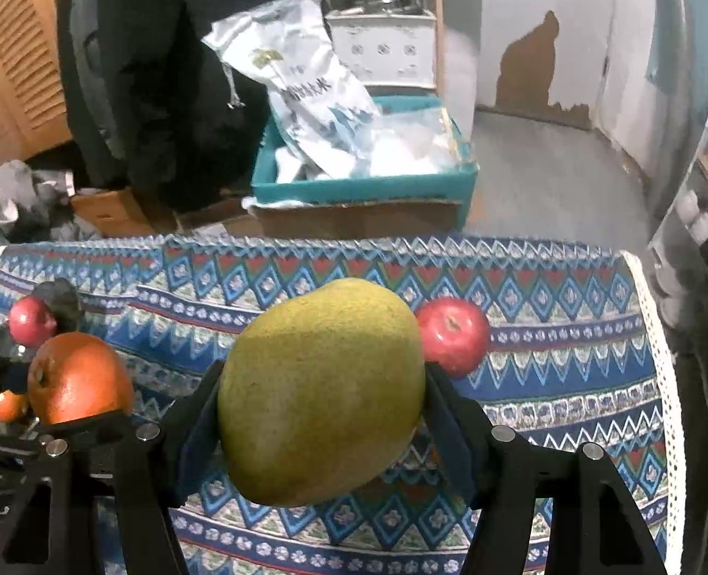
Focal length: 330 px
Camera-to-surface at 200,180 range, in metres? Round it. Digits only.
0.79
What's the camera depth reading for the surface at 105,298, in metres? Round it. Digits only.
0.35
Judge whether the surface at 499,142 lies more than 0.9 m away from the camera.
yes
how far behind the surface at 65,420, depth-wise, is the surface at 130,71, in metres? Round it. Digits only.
0.28
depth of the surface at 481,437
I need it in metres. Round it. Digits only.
0.07
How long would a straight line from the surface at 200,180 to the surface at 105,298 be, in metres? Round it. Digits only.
0.54
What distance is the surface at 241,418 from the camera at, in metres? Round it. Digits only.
0.08
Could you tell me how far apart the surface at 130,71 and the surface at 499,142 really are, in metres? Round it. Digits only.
1.28
